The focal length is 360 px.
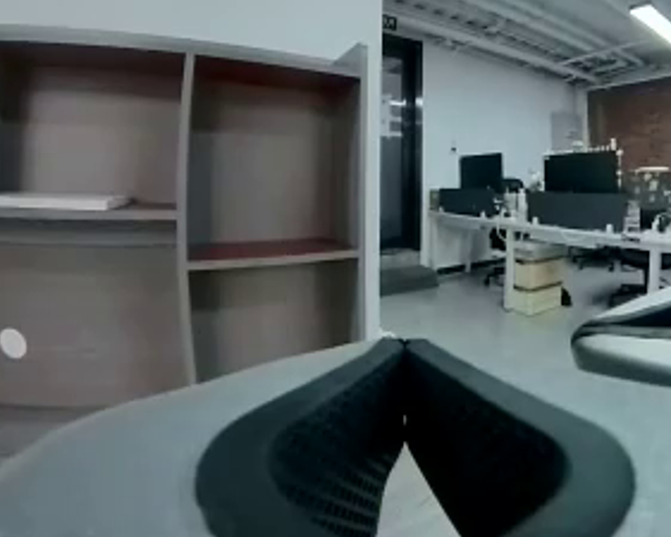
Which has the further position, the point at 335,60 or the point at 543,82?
the point at 543,82

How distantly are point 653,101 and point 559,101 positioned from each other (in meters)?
1.378

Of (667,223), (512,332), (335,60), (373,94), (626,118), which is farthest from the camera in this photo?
(626,118)

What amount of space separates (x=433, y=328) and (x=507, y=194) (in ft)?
4.290

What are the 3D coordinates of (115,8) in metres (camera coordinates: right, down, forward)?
(-0.374, -0.382, 0.447)

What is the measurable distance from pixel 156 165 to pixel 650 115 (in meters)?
5.770

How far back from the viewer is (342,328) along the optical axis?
2.157 ft

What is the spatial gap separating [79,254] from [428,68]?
3.932 meters

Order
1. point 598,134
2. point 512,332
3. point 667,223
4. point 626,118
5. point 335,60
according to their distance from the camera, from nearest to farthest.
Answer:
point 335,60, point 667,223, point 512,332, point 626,118, point 598,134

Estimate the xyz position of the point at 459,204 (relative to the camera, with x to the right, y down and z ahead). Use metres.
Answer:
(1.215, -0.605, 3.365)

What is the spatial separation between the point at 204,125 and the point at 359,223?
0.297 metres

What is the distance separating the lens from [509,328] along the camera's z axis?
2636 mm

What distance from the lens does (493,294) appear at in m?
3.395

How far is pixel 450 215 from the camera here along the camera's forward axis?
3511mm

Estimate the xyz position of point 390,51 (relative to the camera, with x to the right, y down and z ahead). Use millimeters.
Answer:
(553, -2378, 3442)

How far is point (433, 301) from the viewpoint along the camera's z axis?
3.351 metres

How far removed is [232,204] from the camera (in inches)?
23.54

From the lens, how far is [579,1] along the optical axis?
7.482 ft

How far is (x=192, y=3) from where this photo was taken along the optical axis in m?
0.482

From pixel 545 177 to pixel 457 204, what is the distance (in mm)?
1089

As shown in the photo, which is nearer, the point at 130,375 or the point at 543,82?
the point at 130,375

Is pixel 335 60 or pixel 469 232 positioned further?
pixel 469 232

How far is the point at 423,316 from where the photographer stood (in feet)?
10.023
